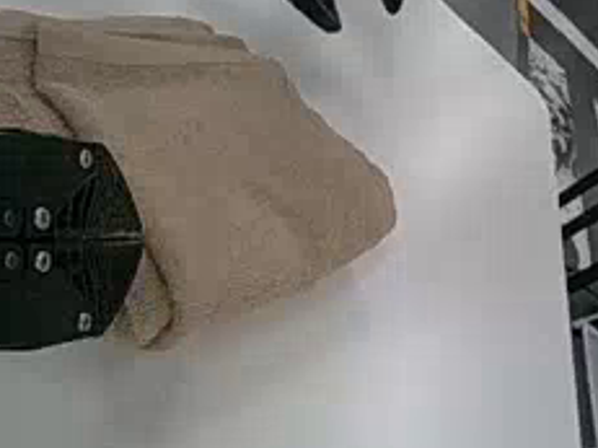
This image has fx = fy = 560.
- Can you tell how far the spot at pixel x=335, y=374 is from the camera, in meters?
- 0.319m
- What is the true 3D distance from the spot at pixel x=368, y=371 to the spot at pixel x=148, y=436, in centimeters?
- 14.1cm
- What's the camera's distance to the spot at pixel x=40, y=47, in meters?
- 0.290m
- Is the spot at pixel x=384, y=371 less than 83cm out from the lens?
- Yes
